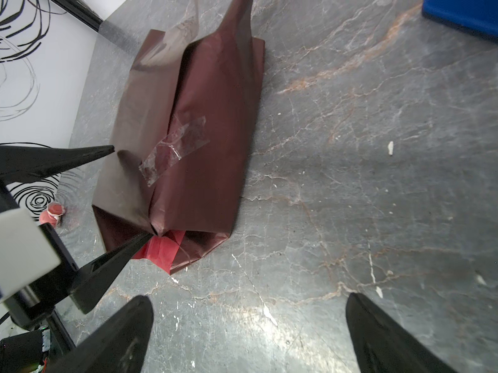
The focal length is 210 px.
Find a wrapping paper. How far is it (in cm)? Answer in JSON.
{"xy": [168, 189], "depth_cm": 15.2}
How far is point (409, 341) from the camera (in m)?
0.065
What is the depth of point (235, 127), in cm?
18.5
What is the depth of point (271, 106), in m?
0.210
